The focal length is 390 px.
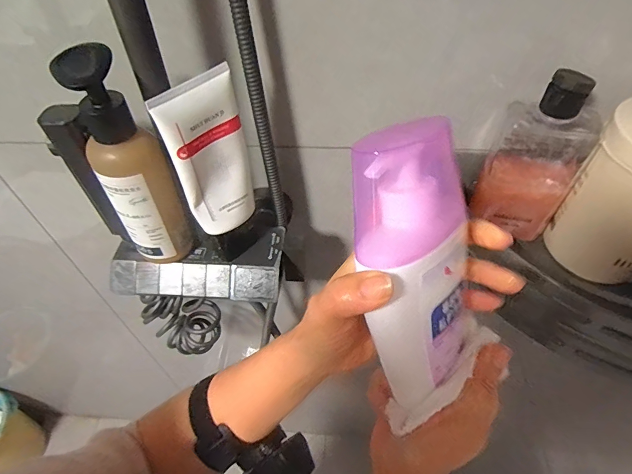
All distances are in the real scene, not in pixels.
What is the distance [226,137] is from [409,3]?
0.18 meters

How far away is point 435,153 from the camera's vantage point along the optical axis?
0.21 metres

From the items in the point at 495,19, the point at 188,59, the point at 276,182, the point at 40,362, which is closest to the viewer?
the point at 495,19

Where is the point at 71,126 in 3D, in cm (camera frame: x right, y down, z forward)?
(-20.4, -9.2, 32.5)

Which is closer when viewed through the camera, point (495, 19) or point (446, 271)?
point (446, 271)

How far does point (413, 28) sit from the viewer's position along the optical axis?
1.086 feet

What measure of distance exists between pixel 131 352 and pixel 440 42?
53.72 inches

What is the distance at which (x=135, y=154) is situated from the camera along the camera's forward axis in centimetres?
31.8

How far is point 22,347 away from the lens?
1303mm

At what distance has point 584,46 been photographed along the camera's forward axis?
330 mm

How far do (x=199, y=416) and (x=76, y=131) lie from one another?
25.8cm

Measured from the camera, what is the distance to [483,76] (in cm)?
35.4

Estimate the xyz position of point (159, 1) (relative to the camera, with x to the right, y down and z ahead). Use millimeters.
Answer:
(-125, -188, 317)

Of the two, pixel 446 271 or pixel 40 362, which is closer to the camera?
pixel 446 271

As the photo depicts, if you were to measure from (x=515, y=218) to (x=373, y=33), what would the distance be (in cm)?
22.8

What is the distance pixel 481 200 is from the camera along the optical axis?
41.0cm

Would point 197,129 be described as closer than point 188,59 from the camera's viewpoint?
Yes

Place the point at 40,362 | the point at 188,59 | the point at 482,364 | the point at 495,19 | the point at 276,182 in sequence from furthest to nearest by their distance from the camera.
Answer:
the point at 40,362, the point at 276,182, the point at 188,59, the point at 495,19, the point at 482,364

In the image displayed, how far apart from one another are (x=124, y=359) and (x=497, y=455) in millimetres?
1164

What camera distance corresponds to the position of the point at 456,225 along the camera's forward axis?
0.21m

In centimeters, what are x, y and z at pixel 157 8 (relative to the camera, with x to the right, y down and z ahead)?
(-12.8, -18.5, 32.0)

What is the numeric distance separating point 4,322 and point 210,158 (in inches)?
52.35

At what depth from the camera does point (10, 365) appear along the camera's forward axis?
128.9 centimetres
